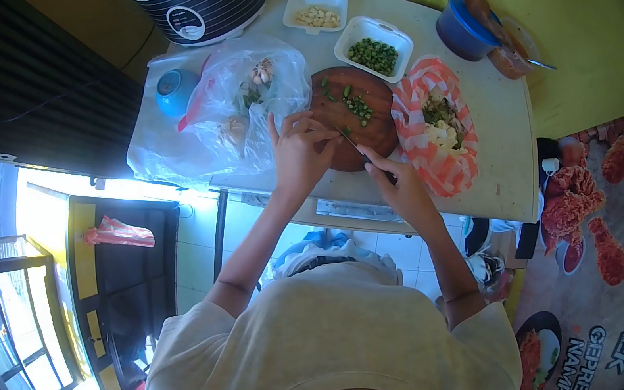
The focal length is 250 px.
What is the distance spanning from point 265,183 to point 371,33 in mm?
368

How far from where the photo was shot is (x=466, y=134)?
0.38 metres

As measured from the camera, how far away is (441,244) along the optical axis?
326mm

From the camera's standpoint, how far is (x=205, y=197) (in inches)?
52.17

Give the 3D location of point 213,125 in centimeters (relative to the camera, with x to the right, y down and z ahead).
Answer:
(-16.5, -11.7, 37.5)

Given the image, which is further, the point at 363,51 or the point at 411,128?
the point at 363,51

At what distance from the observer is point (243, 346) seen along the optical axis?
19.0cm

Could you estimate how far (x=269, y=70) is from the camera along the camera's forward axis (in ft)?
1.27

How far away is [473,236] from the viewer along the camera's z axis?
1.31 metres

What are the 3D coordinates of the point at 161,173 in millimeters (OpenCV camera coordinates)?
(-274, -39, 386)

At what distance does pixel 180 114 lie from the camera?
1.282 feet

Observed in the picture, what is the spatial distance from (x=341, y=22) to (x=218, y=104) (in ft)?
0.97

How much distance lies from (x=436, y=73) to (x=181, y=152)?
1.575 ft

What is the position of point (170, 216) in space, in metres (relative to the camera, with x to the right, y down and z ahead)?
(-0.816, 0.126, 1.243)

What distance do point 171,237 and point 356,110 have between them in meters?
1.29

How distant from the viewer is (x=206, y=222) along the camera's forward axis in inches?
53.69

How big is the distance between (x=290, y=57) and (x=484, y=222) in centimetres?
154.0

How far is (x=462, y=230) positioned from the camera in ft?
4.42

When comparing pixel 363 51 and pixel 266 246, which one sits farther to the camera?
pixel 363 51

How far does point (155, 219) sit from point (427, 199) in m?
1.38
